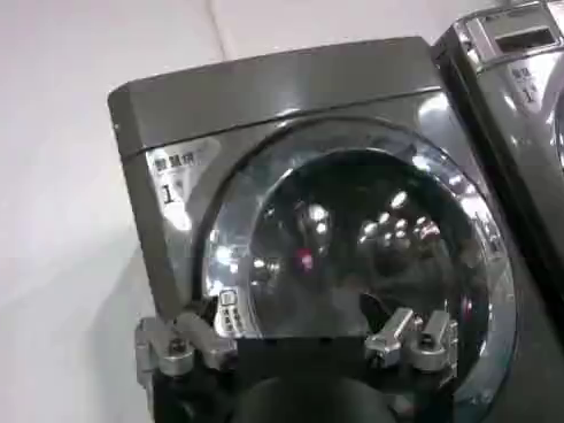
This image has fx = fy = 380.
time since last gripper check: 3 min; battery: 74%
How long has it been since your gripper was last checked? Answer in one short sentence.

My gripper was last checked 3 minutes ago.

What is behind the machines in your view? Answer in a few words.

A plain white wall

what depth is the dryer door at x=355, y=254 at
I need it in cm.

about 67.1 cm

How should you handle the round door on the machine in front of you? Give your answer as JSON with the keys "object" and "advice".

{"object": "round door", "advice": "Grip it by its edge or handle and swing it gently, without knocking the clear window."}

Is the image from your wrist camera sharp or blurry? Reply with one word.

Blurry

